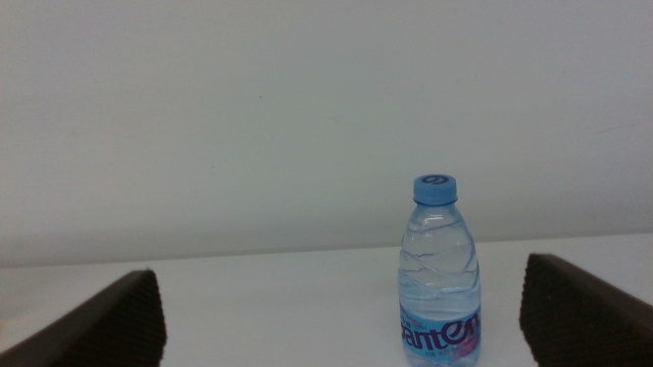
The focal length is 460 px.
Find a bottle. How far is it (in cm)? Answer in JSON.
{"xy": [439, 263], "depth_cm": 34.1}
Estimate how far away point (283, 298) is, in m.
0.51
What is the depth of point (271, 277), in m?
0.56
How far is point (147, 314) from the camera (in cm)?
11.3
